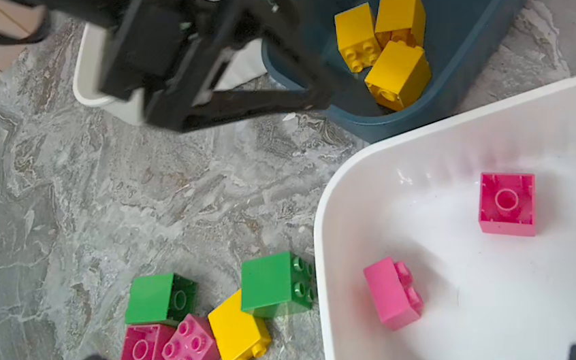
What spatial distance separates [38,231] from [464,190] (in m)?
0.43

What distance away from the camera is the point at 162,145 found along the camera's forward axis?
47.2cm

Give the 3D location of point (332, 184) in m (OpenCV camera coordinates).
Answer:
(0.029, 0.001, 0.285)

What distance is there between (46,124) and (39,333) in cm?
24.6

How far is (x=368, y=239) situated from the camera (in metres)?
0.31

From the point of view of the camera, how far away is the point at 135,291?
37.4 cm

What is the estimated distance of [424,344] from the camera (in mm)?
289

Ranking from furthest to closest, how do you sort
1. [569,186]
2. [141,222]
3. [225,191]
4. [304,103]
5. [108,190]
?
1. [108,190]
2. [141,222]
3. [225,191]
4. [569,186]
5. [304,103]

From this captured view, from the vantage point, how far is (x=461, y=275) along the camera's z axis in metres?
0.29

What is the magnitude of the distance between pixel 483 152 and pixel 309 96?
0.440 feet

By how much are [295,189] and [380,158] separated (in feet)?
0.36

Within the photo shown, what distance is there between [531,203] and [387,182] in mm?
89

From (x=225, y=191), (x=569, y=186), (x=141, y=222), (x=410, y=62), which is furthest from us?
(x=141, y=222)

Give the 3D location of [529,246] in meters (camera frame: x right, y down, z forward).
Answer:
(0.151, 0.038, 0.278)

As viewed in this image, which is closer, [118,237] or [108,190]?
[118,237]

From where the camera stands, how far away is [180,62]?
18.0cm

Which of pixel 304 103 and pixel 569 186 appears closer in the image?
pixel 304 103

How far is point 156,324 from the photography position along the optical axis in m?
0.36

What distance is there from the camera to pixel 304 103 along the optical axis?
217 mm

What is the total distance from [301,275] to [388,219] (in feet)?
0.23

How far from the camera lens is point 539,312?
0.864 ft

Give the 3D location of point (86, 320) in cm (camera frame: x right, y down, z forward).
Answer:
(-16.9, 10.9, 42.8)

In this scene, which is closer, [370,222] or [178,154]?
[370,222]
